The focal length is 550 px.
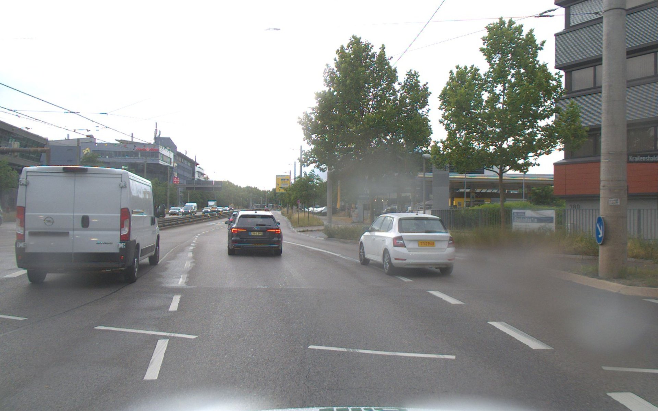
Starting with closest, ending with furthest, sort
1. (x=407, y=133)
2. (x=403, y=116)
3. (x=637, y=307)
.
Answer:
(x=637, y=307)
(x=407, y=133)
(x=403, y=116)

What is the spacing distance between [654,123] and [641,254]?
16530 mm

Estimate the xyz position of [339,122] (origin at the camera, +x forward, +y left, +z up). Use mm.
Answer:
(28718, -270, 3922)

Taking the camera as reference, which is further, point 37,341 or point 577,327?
point 577,327

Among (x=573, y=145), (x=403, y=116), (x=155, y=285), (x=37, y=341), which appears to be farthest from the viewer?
(x=403, y=116)

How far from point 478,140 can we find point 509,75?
106 inches

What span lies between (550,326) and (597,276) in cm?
536

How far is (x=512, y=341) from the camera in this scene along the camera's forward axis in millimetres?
6480

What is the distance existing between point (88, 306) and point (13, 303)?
120cm

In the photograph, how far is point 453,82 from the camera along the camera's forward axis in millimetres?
20913

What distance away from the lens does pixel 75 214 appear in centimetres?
1001

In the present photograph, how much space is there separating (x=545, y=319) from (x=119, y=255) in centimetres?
732

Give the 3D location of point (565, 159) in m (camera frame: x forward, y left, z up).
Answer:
(35.36, -14.78, 2.61)

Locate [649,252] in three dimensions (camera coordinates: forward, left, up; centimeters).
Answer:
(1748, -997, -152)

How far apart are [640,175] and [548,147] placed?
1444 centimetres

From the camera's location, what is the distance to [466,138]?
74.0ft

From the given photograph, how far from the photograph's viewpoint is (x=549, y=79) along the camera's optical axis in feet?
68.1

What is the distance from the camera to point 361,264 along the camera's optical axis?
1574cm

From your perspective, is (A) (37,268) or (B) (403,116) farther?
(B) (403,116)

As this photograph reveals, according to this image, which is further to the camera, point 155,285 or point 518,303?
point 155,285

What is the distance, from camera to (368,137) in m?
28.4

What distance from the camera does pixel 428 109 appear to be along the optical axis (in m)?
29.5

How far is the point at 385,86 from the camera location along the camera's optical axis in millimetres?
30485
